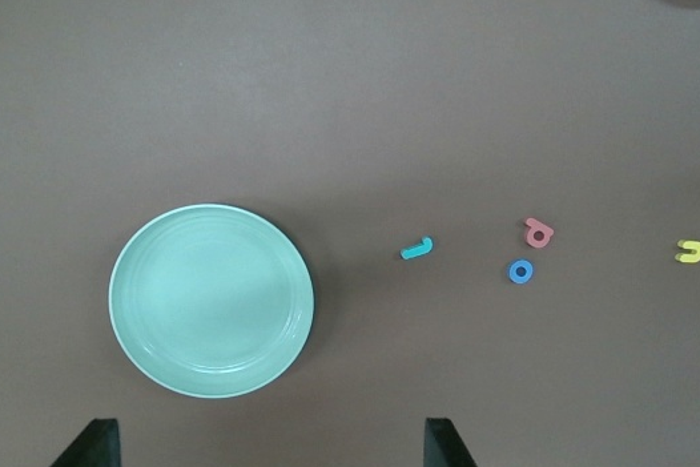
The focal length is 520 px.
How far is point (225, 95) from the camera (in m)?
0.485
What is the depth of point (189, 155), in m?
0.495
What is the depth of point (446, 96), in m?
0.496
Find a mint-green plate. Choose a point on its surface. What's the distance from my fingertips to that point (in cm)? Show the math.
Where the fingertips would meet: at (273, 429), depth ≈ 16.4 cm
Mint-green plate: at (212, 292), depth ≈ 51.9 cm
Forward = object depth − fingertip depth = 51.9 − 16.4 = 35.5 cm
Right of the fingertips ≈ -8.4 cm
Down from the fingertips ≈ -0.5 cm
Distance = √(forward² + right² + down²) = √(35.5² + (-8.4)² + (-0.5)²) = 36.5 cm
